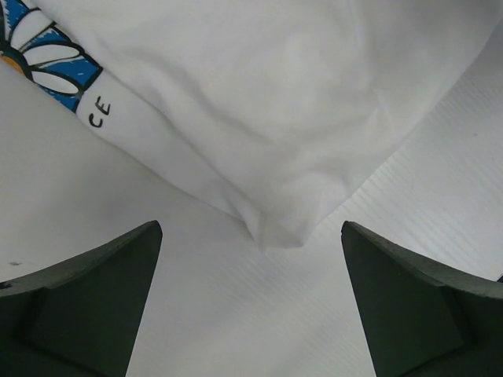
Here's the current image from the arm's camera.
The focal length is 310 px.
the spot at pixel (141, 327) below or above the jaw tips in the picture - below
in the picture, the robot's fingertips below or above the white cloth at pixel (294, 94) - below
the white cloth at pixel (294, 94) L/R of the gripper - right
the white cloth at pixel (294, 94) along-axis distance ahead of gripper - 68 millimetres
